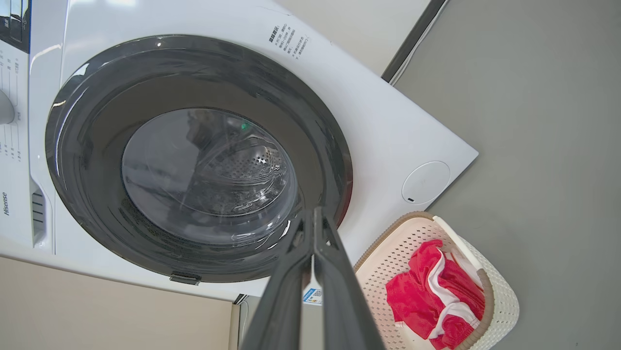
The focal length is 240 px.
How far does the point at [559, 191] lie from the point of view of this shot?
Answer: roughly 36.7 centimeters
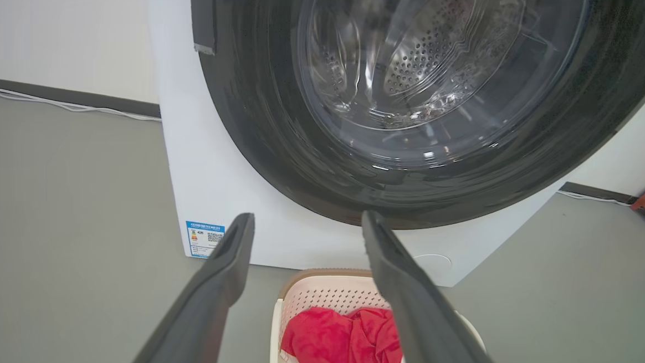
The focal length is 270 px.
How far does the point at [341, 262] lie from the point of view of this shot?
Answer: roughly 55.7 centimeters
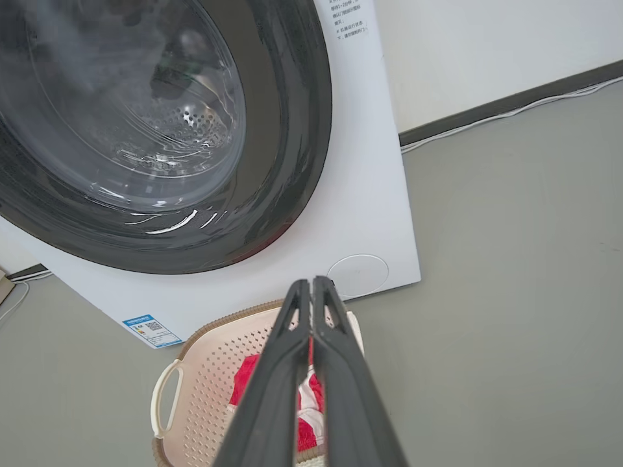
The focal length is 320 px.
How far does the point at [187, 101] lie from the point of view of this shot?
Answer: roughly 38.4 centimeters
